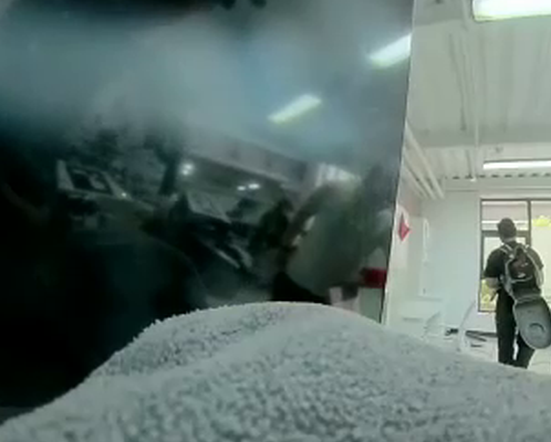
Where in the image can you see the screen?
(101, 130)

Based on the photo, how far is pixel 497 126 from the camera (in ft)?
8.71

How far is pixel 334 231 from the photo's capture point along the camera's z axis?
9.03 inches

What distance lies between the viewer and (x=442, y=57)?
6.416ft

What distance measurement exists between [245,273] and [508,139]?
3.88 metres

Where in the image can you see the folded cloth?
(322, 437)

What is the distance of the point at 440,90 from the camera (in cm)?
238.8

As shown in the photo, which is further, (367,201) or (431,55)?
(431,55)

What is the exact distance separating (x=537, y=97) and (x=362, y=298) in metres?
3.39

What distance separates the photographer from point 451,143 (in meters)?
3.06

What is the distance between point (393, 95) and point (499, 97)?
3.12m

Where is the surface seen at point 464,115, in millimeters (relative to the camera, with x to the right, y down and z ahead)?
(2185, -1304, 2679)

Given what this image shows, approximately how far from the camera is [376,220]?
10.92 inches

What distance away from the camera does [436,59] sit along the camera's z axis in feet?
6.54

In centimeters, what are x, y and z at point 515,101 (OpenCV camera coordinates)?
(249.3, -135.4, 211.6)

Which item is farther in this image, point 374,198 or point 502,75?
point 502,75

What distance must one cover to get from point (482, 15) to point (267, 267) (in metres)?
1.85

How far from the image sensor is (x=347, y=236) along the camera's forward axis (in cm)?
24.3
